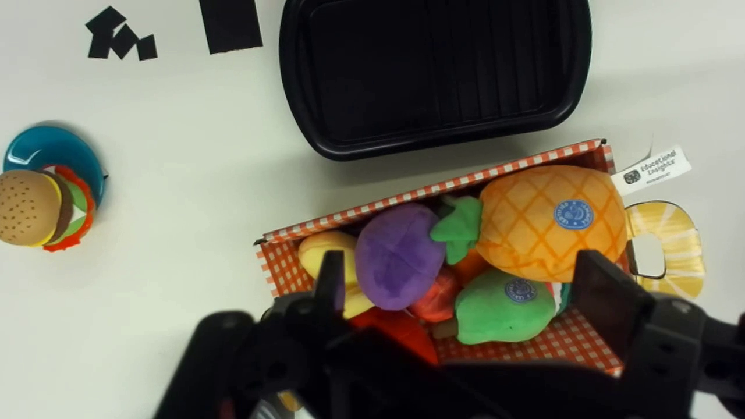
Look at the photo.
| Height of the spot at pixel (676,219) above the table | 113 mm |
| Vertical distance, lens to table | 405 mm |
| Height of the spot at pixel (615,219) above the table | 129 mm |
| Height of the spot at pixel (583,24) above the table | 31 mm |
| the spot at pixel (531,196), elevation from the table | 121 mm |
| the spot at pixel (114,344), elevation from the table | 0 mm |
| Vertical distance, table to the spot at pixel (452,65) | 0 mm |
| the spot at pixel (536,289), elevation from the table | 93 mm |
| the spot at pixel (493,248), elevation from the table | 118 mm |
